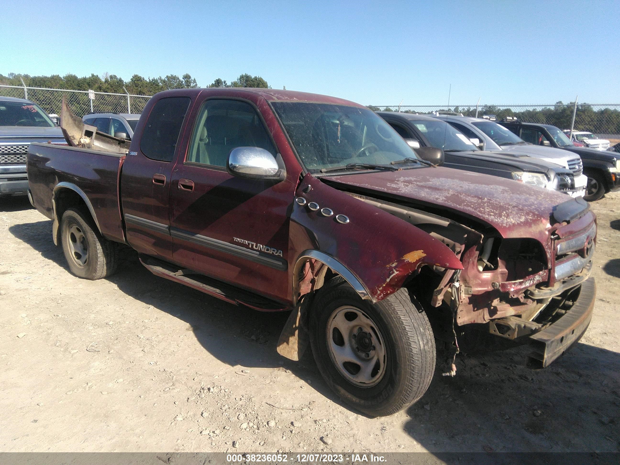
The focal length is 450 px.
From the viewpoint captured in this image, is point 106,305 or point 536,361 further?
point 106,305

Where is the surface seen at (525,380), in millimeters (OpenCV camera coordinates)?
(1613, 1113, 3408)

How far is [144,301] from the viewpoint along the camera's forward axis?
475 cm

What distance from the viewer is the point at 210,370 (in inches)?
137

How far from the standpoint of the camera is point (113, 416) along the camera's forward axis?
116 inches

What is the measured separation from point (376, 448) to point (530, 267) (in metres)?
1.44

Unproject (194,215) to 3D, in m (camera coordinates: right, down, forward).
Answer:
(-0.95, -0.14, 3.73)

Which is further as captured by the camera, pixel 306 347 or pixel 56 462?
pixel 306 347

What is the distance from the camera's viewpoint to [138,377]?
337 cm

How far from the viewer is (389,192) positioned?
287 cm

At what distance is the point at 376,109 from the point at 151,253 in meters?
13.8

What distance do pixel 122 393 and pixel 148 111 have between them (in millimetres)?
2592

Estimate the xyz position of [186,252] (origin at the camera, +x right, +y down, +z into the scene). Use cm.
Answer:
(-107, 17, 395)

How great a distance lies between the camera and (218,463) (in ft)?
8.38

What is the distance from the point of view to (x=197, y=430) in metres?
2.81

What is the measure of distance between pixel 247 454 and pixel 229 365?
39.0 inches

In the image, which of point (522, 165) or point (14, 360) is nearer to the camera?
point (14, 360)

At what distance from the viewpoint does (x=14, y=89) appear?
15445 mm

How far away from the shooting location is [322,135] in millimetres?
3502

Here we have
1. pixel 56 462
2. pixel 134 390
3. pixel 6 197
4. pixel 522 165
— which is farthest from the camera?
pixel 6 197

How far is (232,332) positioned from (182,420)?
48.4 inches

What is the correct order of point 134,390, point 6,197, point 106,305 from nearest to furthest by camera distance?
point 134,390 < point 106,305 < point 6,197

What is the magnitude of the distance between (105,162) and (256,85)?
85.0 feet
